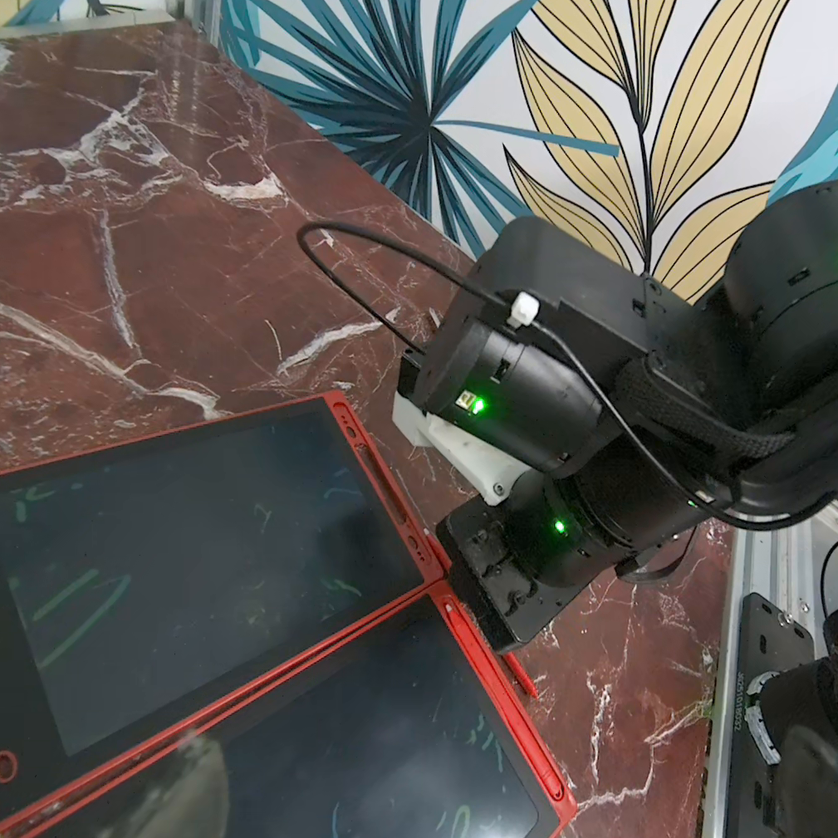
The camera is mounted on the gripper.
Question: How far forward, along the gripper's axis, is the tablet seen at (129, 580) from the tips of the jaws?
Answer: 15.2 centimeters

Question: Lateral offset, tool tip to the tablet seen at (129, 580)?
Answer: left 18.1 centimeters

